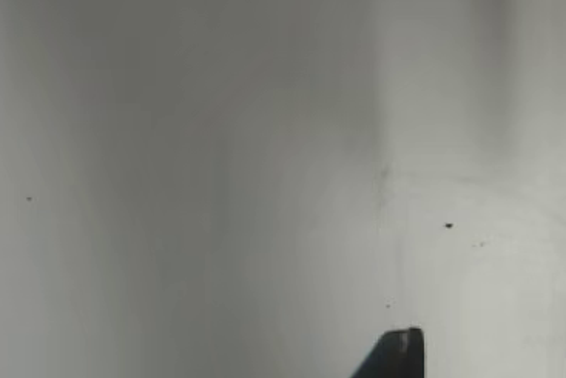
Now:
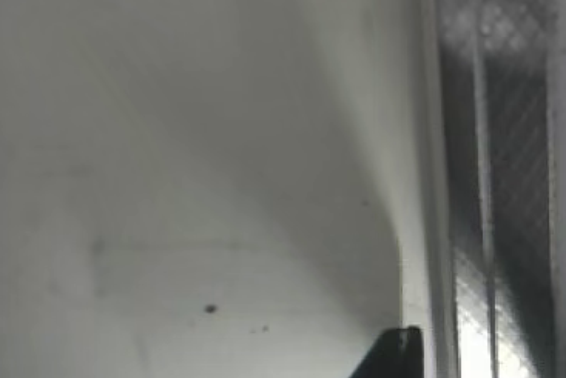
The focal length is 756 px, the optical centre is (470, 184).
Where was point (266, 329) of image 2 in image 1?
[483, 244]
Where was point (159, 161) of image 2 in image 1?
[433, 117]
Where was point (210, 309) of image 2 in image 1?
[448, 225]
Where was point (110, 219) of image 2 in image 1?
[395, 155]
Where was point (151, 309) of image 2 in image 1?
[410, 222]
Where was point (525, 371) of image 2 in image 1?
out of view
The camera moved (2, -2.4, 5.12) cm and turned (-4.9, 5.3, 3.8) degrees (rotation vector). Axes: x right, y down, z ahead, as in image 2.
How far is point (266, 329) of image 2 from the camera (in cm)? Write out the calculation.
In image 1: (483, 244)
Lens distortion: small
Without the rotation = (483, 244) rotated by (4.9, -5.3, -3.8) degrees = (415, 181)
Parallax in x = 415 - 266 = 149 px
Pixels from centre = 415 - 470 = -55 px
Depth = (focal length * move right - pixels from centre * move ahead) / parallax = (756 * 2 - (-55) * 5.12) / 149 = (1512 - (-281.6)) / 149 = 1793.6 / 149 = 12.0 cm
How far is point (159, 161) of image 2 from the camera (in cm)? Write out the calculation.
In image 1: (433, 117)
Lens distortion: small
Without the rotation = (433, 117) rotated by (4.9, -5.3, -3.8) degrees = (355, 55)
Parallax in x = 355 - 159 = 196 px
Pixels from centre = 355 - 470 = -115 px
Depth = (focal length * move right - pixels from centre * move ahead) / parallax = (756 * 2 - (-115) * 5.12) / 196 = (1512 - (-588.8)) / 196 = 2100.8 / 196 = 10.7 cm
